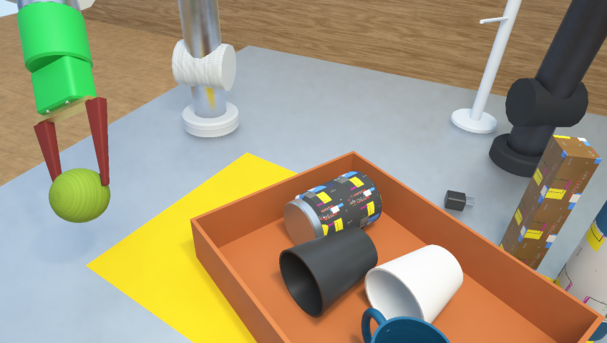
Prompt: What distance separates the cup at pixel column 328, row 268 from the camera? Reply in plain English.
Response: Estimated at 0.462 metres.

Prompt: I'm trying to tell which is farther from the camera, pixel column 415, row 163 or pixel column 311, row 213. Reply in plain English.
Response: Pixel column 415, row 163 is farther.

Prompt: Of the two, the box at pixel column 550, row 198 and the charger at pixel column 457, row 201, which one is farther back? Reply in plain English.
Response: the charger

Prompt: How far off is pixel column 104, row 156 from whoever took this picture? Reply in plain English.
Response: 0.472 metres from the camera.

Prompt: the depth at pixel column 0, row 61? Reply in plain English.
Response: It's roughly 3.160 metres from the lens.

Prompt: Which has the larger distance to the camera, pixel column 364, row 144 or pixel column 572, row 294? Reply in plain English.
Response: It would be pixel column 364, row 144.

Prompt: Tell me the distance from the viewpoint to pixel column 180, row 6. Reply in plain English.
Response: Pixel column 180, row 6 sits about 0.713 metres away.

